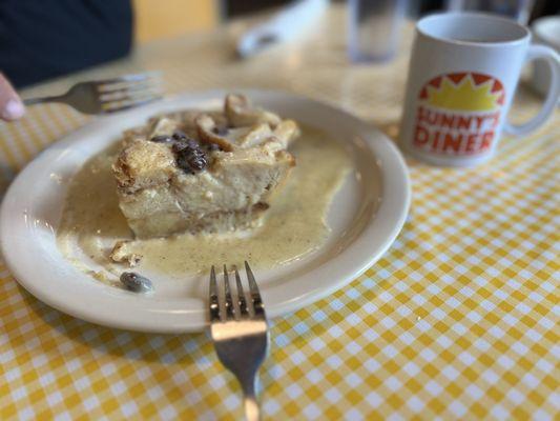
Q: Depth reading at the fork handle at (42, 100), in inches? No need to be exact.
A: 17 inches
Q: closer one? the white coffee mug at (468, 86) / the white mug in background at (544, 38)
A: The white coffee mug
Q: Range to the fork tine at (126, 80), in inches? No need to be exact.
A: 19 inches
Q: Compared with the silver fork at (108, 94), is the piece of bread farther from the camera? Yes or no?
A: No
